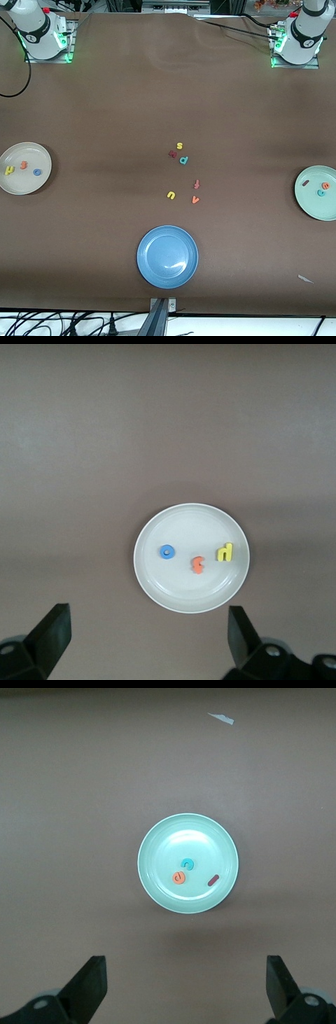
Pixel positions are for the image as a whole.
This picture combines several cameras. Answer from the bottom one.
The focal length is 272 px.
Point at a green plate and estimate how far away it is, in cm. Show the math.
Position in the image: (188, 835)
Opposite edges: (151, 827), (223, 899)
Span in pixels = √((223 - 151)² + (899 - 827)²) = 102 px
True span ≈ 19.9 cm
Distance = focal length × true span / span in pixels = 272 × 19.9 / 102 = 53.1 cm
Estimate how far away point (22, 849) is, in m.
0.56
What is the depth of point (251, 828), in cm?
54.8
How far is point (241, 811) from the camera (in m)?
0.55
